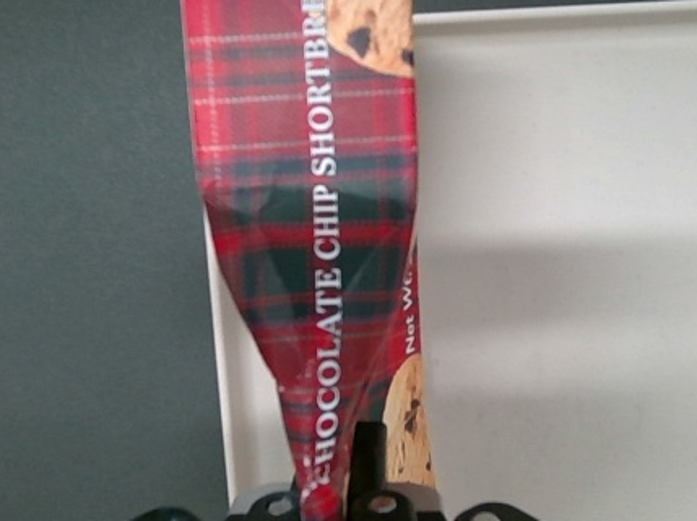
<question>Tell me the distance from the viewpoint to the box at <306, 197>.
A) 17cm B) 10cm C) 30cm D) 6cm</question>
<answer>B) 10cm</answer>
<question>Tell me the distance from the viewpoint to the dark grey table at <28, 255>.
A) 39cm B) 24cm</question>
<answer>B) 24cm</answer>
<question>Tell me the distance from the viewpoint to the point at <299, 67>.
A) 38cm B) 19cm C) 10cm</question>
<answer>C) 10cm</answer>
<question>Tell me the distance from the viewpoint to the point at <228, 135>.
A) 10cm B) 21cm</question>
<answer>A) 10cm</answer>
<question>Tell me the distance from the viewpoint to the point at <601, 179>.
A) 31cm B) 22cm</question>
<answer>B) 22cm</answer>
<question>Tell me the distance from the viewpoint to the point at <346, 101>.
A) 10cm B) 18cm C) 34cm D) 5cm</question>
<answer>A) 10cm</answer>
